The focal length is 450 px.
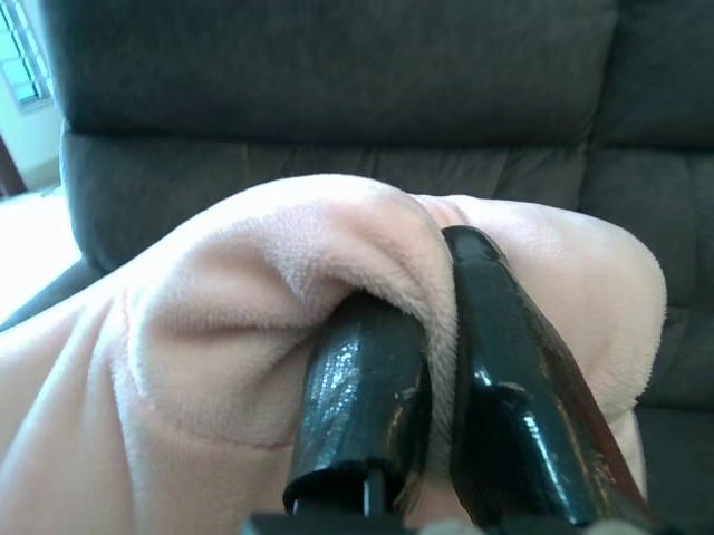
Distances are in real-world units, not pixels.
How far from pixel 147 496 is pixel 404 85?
19.57 inches

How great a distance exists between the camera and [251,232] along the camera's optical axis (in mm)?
71

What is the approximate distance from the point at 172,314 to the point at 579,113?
0.57m

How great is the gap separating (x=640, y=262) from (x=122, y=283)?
104 mm

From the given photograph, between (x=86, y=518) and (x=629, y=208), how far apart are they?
618 mm

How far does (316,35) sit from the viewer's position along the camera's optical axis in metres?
0.49

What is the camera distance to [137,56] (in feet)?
1.72

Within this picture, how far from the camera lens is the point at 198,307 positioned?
7.0 centimetres

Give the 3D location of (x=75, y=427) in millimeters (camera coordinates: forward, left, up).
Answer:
(84, 52, -32)

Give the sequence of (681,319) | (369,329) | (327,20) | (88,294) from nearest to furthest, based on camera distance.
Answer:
(369,329)
(88,294)
(327,20)
(681,319)

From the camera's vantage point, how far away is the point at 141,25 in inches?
20.15

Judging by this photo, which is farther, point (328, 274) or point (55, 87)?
point (55, 87)

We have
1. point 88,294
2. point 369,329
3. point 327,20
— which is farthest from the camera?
point 327,20

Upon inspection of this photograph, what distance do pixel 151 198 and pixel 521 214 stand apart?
562 millimetres

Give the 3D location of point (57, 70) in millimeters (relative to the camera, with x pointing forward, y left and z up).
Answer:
(561, 373, 236)

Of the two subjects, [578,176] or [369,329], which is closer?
[369,329]

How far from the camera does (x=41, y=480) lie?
83 mm

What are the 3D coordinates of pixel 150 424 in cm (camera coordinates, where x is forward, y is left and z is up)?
(7.5, 3.4, -2.8)

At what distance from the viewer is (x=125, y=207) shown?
1.894 feet

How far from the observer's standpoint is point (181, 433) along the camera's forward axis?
0.243 ft

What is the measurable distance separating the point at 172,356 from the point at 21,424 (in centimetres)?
4.3

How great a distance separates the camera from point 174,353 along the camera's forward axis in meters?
0.07
